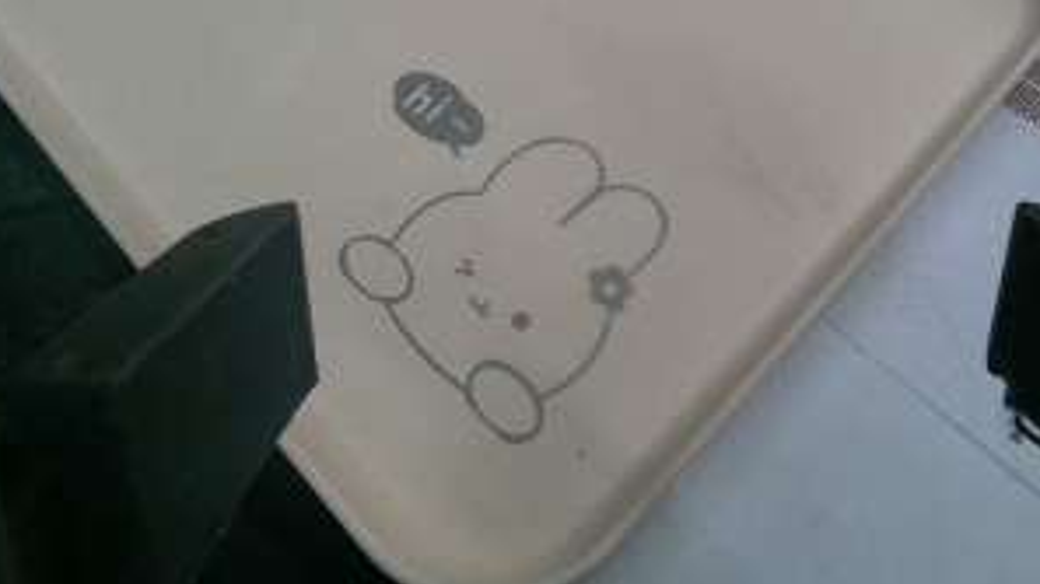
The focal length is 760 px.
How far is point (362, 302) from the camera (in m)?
0.188
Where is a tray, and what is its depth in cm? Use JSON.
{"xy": [579, 22], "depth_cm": 23.7}
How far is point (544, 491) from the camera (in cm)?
16.7
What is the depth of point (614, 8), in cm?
24.0
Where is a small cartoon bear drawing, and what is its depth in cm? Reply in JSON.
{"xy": [502, 274], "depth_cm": 19.3}
